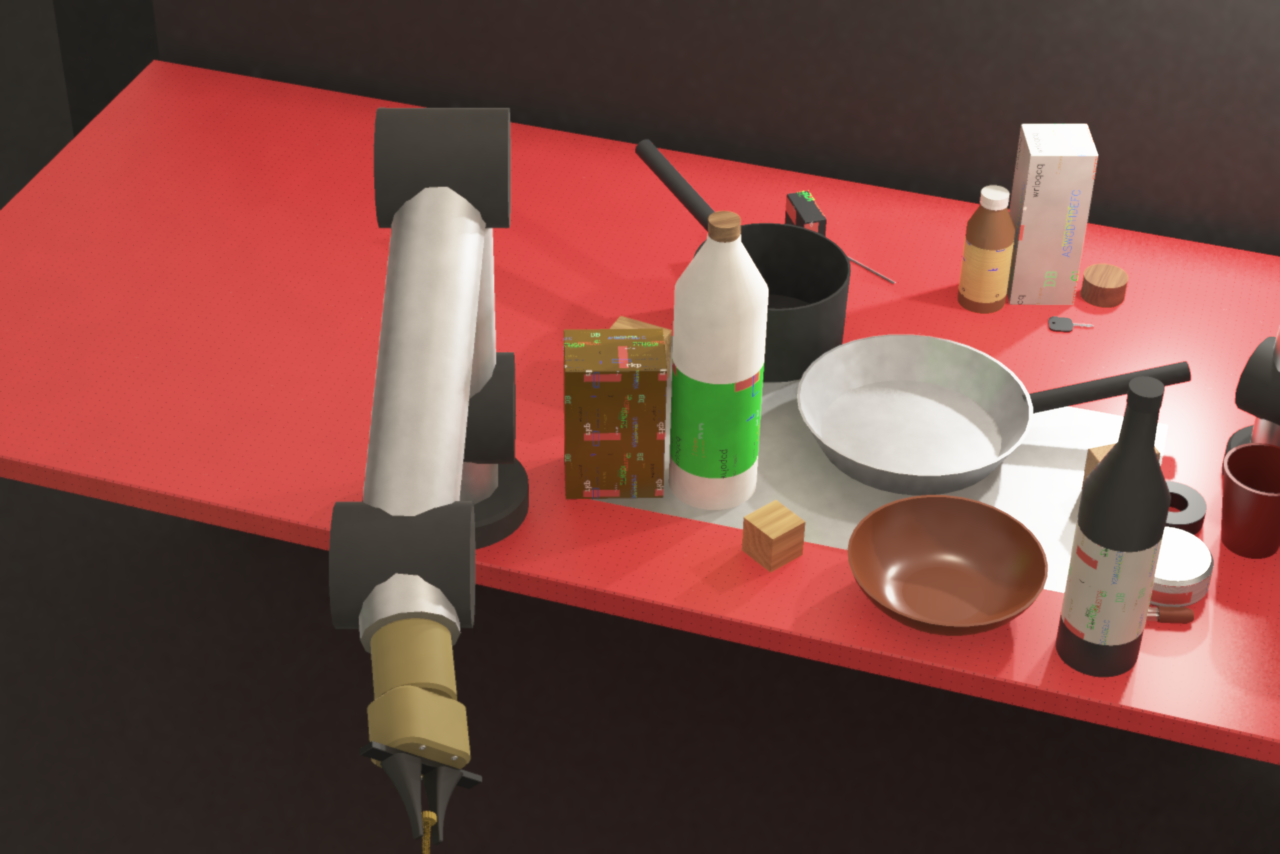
Please verify whether the lens is less than 3 m from the key @ (1064, 324).
Answer:
Yes
Identify the one closer to the camera: the bottle @ (717, 371) or the bolt @ (427, 823).
Answer:
Closer: the bolt
What's the 3D distance the box @ (1050, 212) to the bolt @ (427, 823)? No need to be exact.
Answer:
I get 1.1 m.
Tell me the distance from the viewpoint to the box @ (1050, 212). No need to be exact.
Answer:
Its depth is about 2.5 m.
